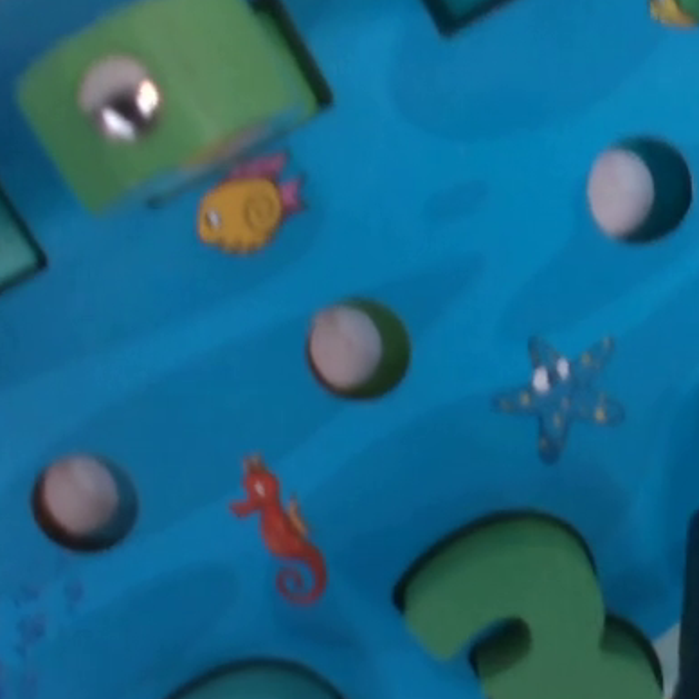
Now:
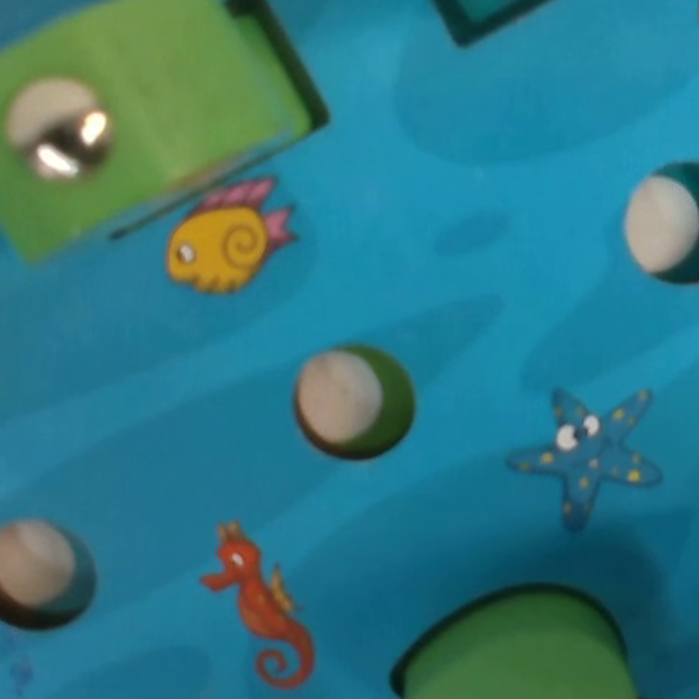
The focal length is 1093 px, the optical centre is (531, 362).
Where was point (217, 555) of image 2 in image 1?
[242, 485]
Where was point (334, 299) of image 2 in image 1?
[340, 258]
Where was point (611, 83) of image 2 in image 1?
[574, 68]
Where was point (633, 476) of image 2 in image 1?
[599, 414]
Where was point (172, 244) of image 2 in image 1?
[201, 210]
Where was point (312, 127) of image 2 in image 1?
[319, 107]
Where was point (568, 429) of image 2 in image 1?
[542, 373]
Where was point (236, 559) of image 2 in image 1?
[259, 489]
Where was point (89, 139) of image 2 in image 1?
[143, 106]
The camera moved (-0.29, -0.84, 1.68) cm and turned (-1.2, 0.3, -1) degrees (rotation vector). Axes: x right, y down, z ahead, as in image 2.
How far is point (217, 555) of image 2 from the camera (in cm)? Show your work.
Match in image 1: (242, 485)
Lens distortion: small
Corrected for the turn = (242, 485) rotated by (1.2, -0.3, 1) degrees = (235, 457)
Parallax in y = 457 − 555 = -98 px
Pixels from centre = 457 − 362 = 95 px
Depth = (focal length × move down − pixels from centre × move ahead) ÷ parallax = (1093 × (-0.84) − 95 × 1.68) ÷ (-98) = (-918.12 − 159.6) ÷ (-98) = -1077.72 ÷ (-98) = 11.0 cm
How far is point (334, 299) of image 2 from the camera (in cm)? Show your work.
Match in image 1: (340, 258)
Lens distortion: small
Corrected for the turn = (340, 258) rotated by (1.2, -0.3, 1) degrees = (336, 231)
Parallax in y = 231 − 299 = -68 px
Pixels from centre = 231 − 362 = -131 px
Depth = (focal length × move down − pixels from centre × move ahead) ÷ parallax = (1093 × (-0.84) − (-131) × 1.68) ÷ (-68) = (-918.12 − (-220.08)) ÷ (-68) = -698.04 ÷ (-68) = 10.3 cm
